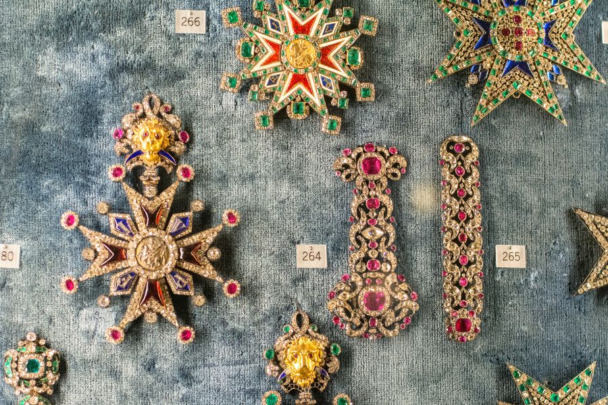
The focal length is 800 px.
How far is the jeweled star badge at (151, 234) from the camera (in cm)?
39.8
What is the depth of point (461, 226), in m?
0.413
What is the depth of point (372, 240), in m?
0.408
